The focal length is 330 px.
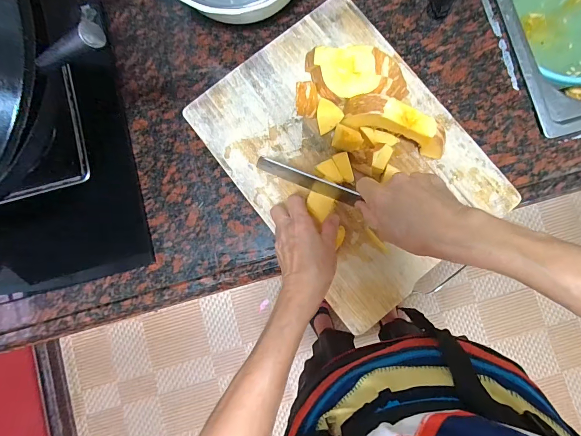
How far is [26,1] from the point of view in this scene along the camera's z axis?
1.065ft

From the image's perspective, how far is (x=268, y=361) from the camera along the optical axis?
302mm

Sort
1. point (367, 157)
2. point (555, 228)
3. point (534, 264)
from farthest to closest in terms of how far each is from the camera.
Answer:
point (555, 228) > point (367, 157) > point (534, 264)

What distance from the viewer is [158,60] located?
1.666ft

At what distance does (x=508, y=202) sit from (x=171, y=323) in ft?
3.944

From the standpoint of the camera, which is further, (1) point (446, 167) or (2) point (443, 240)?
(1) point (446, 167)

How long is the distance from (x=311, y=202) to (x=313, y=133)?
107 millimetres

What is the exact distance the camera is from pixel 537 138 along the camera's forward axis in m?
0.452

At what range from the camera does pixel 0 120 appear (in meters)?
0.330

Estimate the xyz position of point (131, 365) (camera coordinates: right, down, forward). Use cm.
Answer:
(-58.3, 54.6, 129.6)

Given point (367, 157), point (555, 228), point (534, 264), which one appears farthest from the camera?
point (555, 228)

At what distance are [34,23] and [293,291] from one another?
34.3 centimetres

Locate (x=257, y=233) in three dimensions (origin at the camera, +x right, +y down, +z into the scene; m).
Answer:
(-0.045, 0.021, 0.476)

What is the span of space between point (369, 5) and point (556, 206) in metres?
1.136

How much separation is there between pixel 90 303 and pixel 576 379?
1.495 m

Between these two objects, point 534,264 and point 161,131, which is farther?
point 161,131

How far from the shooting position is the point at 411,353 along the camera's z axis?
1.157ft

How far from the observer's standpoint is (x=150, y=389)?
128.4cm

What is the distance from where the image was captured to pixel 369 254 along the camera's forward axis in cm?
43.6

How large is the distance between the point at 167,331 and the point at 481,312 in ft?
3.822

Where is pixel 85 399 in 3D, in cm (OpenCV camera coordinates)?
(-74.1, 65.8, 128.9)

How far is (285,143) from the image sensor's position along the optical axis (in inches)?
18.11

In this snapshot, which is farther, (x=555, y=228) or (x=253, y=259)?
(x=555, y=228)
